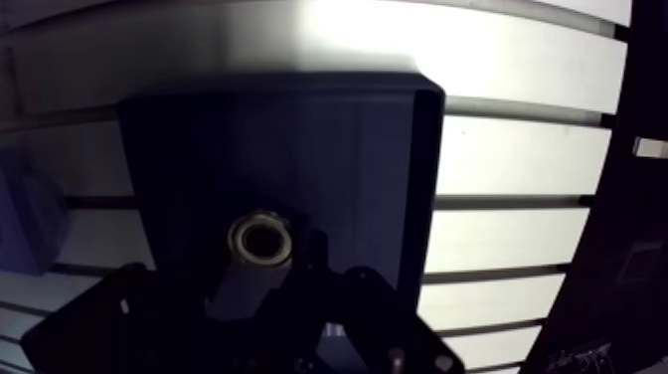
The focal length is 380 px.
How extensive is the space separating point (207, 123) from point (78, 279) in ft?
0.497

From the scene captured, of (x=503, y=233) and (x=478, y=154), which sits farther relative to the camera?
(x=503, y=233)

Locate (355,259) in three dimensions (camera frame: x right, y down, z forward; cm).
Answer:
(1.3, 3.2, 19.4)

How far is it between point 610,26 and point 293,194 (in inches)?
7.61

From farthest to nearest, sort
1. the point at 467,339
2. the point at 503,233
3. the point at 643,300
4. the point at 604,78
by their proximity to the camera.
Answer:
the point at 643,300, the point at 467,339, the point at 503,233, the point at 604,78

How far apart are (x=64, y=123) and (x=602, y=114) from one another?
0.297 metres

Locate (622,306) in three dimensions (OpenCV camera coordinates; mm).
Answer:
(1659, 621, 1623)

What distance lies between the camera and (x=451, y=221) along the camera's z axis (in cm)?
19.3

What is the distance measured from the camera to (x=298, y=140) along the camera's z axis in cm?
16.4

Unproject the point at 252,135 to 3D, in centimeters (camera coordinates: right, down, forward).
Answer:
(-3.4, -2.7, 16.3)

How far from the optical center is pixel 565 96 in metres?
0.160

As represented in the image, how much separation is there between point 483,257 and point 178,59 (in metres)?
0.189

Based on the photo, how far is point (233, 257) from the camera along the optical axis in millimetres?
191

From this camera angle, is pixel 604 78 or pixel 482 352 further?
pixel 482 352

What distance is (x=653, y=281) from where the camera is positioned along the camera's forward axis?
5.151ft

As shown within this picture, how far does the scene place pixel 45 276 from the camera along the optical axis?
0.209 m

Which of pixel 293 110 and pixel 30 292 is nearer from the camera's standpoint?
pixel 293 110

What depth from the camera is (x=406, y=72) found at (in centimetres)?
15.6

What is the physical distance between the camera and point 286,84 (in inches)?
5.42

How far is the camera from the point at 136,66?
0.150 metres

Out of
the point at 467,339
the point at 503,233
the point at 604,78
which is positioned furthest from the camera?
the point at 467,339

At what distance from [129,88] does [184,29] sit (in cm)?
3.9

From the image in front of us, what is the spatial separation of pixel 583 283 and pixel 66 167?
6.420ft
